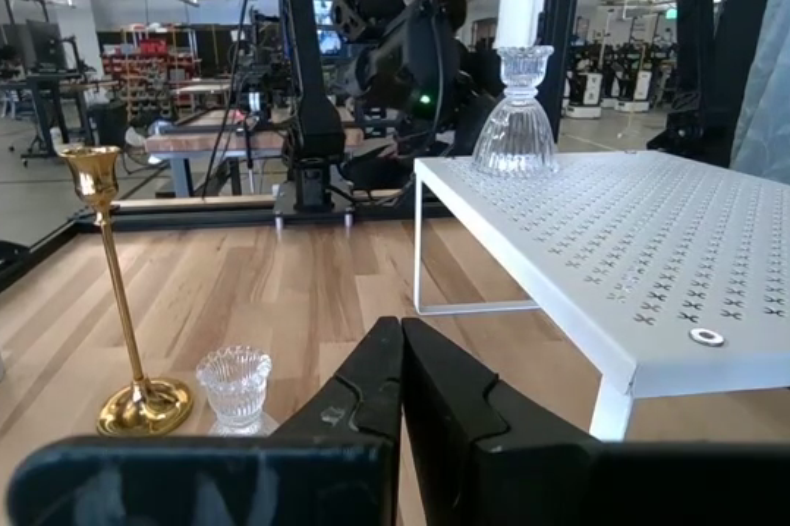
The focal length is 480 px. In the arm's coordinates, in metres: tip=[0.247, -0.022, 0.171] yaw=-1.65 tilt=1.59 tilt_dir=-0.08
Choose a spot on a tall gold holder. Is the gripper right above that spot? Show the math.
Tall gold holder: pixel (147, 408)
Where the gripper would land: below the picture
Error right in the picture ≈ -0.166 m
Error up in the picture ≈ 0.192 m
Picture right, in the arm's axes = (cos(yaw), sin(yaw)) = (cos(-1.65), sin(-1.65)) = (-0.079, -0.997)
Picture up, in the arm's axes = (-sin(yaw), cos(yaw)) = (0.997, -0.079)
Move = error right × picture right + error up × picture up = -0.166 × (-0.079, -0.997) + 0.192 × (0.997, -0.079) = (0.205, 0.150) m
New position = tip + move = (0.247, -0.022) + (0.205, 0.150) = (0.452, 0.128) m
Length of the move = √(0.205² + 0.150²) = 0.254 m
Lined up (within 0.02 m)? 0.254 ≥ 0.02, so no
